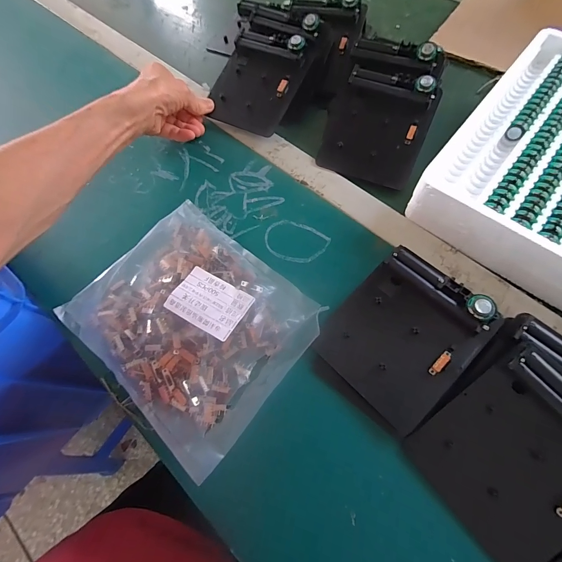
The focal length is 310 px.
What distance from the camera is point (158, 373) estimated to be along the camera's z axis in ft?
0.908

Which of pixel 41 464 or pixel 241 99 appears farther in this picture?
pixel 41 464

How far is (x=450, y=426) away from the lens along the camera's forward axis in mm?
250

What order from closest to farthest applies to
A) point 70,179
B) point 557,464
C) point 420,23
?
point 557,464 → point 70,179 → point 420,23

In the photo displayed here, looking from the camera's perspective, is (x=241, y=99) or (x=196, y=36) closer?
(x=241, y=99)

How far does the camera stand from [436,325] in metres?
0.270

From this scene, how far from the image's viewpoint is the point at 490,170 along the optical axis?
1.067 feet

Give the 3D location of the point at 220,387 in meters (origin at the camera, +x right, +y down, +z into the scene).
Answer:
(-0.055, 0.096, 0.281)

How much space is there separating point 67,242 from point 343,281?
1.061 ft

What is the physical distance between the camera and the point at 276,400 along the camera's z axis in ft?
0.918

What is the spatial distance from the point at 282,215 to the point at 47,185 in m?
0.217

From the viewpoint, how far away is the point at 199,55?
0.497m

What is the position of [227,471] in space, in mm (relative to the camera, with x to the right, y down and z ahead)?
(-44, 155, 256)

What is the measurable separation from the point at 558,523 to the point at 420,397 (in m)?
0.116

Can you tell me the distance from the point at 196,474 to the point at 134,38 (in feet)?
2.105

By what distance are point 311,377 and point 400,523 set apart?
0.410ft

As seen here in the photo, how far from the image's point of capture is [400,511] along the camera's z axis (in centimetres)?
24.2

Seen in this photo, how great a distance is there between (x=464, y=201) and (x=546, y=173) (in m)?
0.091

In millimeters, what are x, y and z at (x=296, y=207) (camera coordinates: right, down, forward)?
(18, -83, 358)

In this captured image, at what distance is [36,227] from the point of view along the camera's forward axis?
259 millimetres

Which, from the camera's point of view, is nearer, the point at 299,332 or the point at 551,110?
the point at 299,332

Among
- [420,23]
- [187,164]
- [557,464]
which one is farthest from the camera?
[420,23]

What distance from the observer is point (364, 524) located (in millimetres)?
243
